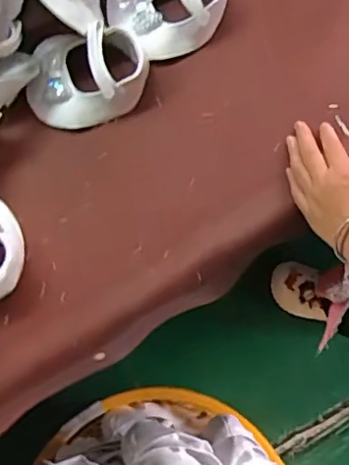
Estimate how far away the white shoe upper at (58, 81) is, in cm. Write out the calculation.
Endpoints: (27, 85), (145, 85)
Physical size ≈ 13.3 cm
Size in the image = 145 - 27 = 118 px
Focal length ≈ 570 px
Depth = focal length · physical size / size in the image = 570 · 13.3 / 118 = 64.2 cm
